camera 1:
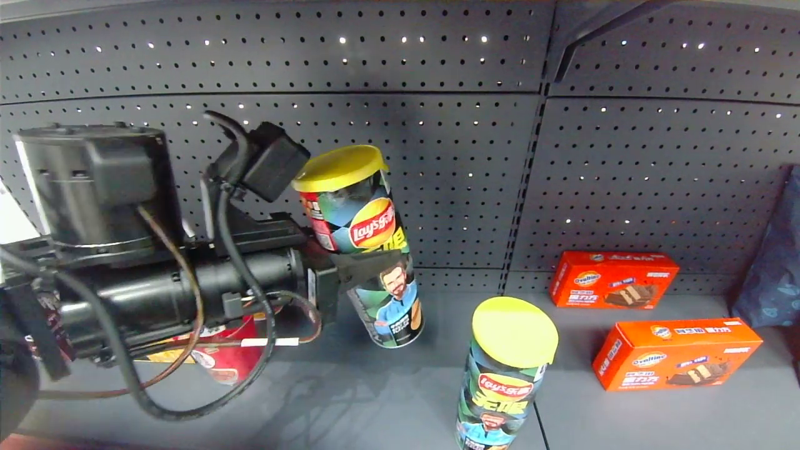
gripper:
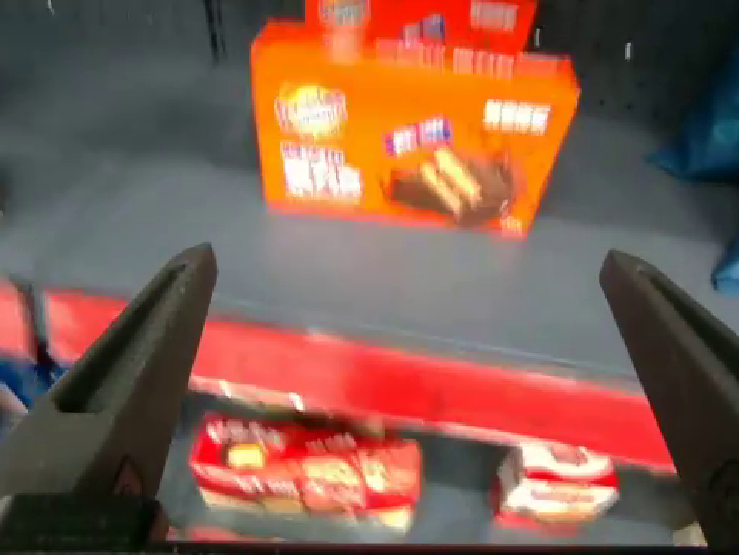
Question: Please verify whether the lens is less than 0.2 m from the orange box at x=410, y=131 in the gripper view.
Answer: No

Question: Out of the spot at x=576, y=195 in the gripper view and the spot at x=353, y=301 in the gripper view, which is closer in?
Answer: The spot at x=353, y=301 in the gripper view

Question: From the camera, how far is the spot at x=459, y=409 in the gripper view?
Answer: ~0.275 m

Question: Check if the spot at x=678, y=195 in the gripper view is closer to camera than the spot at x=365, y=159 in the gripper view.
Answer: No

